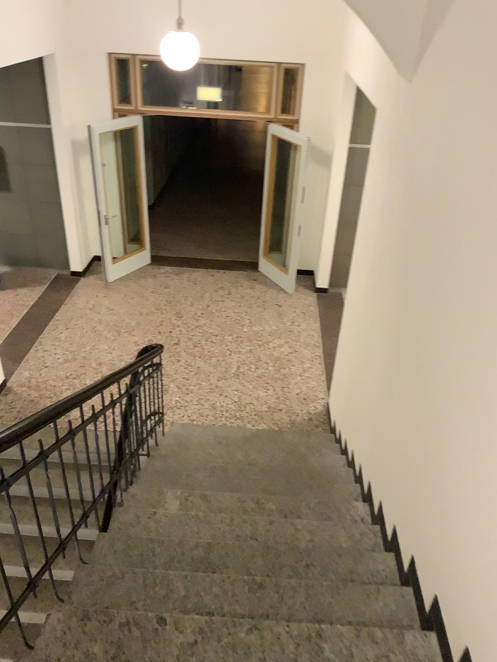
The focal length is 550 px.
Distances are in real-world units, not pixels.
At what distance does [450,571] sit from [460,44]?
2155 millimetres

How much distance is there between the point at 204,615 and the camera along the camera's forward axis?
7.36ft

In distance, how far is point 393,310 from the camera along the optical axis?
320 cm

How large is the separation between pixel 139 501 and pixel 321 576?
4.29 ft

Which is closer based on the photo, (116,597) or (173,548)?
(116,597)

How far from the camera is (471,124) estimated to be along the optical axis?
214cm

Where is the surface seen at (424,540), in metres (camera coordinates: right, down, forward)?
(0.77, 0.94, 2.39)

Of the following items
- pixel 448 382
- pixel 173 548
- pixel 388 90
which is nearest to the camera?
pixel 448 382

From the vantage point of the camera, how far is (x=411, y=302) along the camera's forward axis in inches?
112

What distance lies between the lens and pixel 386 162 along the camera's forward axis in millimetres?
3664

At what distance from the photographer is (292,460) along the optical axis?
4.30m

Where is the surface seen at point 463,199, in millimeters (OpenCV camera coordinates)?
(856, -495, 2189)

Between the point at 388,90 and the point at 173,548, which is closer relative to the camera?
the point at 173,548

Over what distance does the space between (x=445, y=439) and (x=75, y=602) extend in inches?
66.0

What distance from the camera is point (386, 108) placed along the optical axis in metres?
3.68

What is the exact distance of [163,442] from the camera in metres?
4.57

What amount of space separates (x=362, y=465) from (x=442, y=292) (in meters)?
1.72

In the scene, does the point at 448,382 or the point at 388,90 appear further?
the point at 388,90

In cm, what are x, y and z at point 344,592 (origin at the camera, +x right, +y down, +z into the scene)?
(43, 119, 244)

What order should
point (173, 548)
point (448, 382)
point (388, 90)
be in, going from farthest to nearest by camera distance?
point (388, 90)
point (173, 548)
point (448, 382)

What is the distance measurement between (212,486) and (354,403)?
1238 millimetres

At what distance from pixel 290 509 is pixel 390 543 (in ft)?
2.19

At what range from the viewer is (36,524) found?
2.30 m
